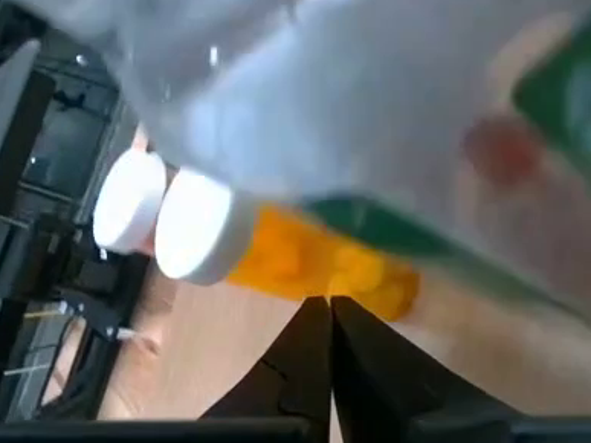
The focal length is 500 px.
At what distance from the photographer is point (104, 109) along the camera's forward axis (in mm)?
3420

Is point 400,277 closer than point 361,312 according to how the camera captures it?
No

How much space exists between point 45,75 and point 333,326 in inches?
35.94

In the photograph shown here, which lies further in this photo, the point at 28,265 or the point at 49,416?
the point at 49,416

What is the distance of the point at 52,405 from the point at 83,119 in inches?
124.40

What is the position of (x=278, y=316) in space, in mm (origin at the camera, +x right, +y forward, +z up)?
(-6, 160, -31)

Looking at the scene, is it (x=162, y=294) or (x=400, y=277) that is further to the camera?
(x=162, y=294)

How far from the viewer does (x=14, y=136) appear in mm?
811

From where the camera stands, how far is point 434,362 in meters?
0.073

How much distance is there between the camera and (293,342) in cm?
7.9

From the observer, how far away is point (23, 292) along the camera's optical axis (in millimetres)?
489

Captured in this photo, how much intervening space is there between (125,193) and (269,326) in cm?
6.4

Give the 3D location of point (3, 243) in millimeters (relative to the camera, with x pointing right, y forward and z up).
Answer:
(-287, 477, -22)

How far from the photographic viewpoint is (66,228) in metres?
0.522

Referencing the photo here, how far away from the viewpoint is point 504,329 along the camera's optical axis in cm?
10.7

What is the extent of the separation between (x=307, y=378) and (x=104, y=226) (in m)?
0.083

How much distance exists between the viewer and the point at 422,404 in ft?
0.201

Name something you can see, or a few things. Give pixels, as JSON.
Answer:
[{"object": "white cap", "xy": [199, 228]}]
